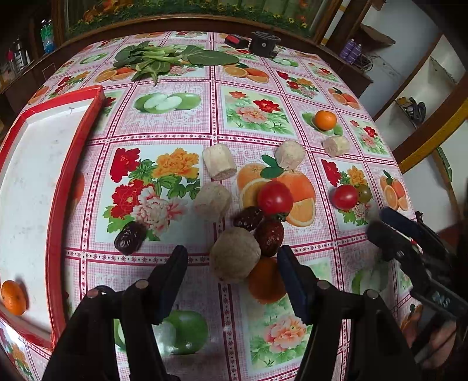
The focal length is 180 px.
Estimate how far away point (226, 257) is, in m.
0.11
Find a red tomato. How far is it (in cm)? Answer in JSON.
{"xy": [274, 198], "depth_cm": 13.9}
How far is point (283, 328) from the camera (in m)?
0.12
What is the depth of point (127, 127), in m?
0.17
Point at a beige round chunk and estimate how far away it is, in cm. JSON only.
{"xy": [235, 263], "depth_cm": 11.2}
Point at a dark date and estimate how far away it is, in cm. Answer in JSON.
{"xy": [128, 236], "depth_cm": 11.3}
